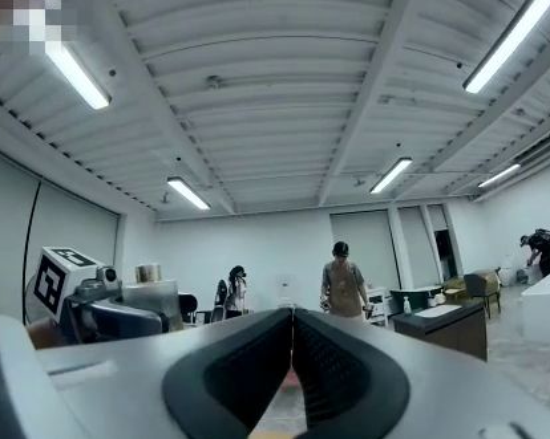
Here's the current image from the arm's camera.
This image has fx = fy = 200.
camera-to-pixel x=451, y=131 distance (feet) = 7.2
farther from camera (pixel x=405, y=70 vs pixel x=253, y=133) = pixel x=253, y=133
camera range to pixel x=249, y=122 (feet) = 6.9
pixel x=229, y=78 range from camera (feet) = 5.1
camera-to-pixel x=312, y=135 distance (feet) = 7.9
